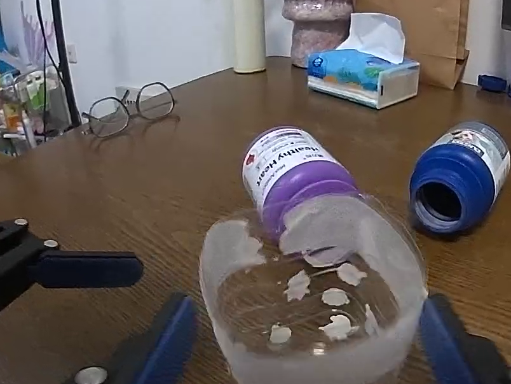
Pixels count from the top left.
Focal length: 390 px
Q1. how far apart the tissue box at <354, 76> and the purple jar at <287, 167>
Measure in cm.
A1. Roughly 31.6 cm

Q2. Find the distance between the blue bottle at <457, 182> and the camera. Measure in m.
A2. Roughly 0.235 m

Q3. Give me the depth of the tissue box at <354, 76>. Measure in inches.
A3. Roughly 19.8 in

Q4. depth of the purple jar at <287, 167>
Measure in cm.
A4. Roughly 23.0 cm

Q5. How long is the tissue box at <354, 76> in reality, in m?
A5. Roughly 0.161 m

